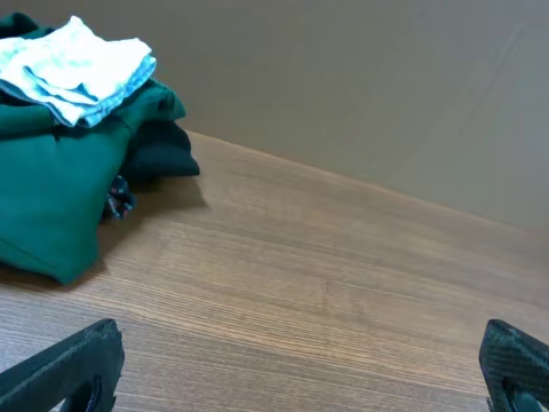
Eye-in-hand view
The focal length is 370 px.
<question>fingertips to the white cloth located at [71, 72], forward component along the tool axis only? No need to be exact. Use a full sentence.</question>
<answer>The axial distance from the jaws to the white cloth is 11 inches.</answer>
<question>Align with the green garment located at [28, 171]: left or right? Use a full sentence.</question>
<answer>The lateral correction needed for the green garment located at [28, 171] is to the left.</answer>
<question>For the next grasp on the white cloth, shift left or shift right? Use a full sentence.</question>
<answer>To center on the white cloth, the arm must translate left.</answer>
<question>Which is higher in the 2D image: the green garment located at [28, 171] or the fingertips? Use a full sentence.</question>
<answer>The green garment located at [28, 171] is higher in the 2D image.</answer>
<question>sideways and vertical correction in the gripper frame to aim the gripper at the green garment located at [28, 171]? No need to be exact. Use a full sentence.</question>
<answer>In the gripper frame, pointing the fingers straight at the green garment located at [28, 171] calls for a shift of 8 inches to the left and 1 inch down.</answer>
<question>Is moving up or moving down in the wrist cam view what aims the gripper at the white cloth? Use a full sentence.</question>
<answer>In the gripper's camera frame, the direction toward the white cloth is up.</answer>
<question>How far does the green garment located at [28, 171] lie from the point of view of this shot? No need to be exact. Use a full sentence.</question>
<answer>The green garment located at [28, 171] is at a depth of 11 inches.</answer>
